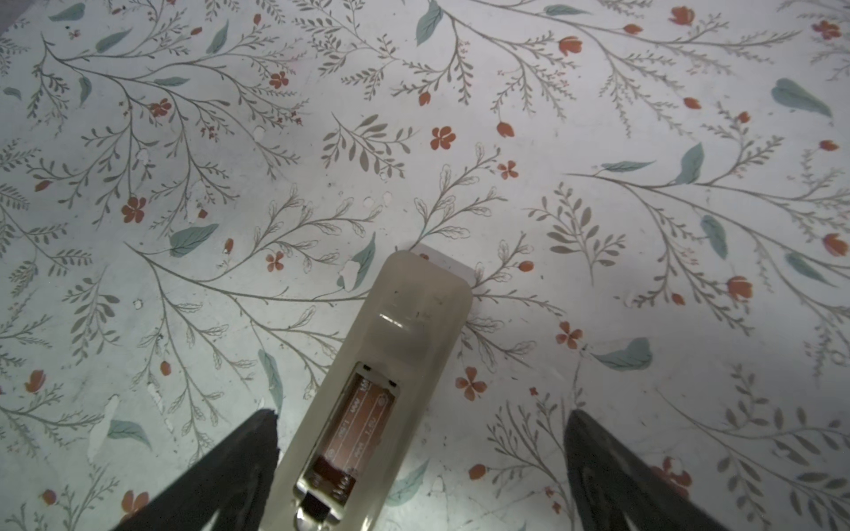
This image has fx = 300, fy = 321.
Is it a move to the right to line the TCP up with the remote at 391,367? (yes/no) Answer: no
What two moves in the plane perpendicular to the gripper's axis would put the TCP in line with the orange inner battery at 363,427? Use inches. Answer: left 1.0 in, down 1.4 in
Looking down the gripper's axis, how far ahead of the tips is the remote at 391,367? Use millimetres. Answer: around 40 mm
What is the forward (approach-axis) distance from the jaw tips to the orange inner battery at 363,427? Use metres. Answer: around 0.026 m
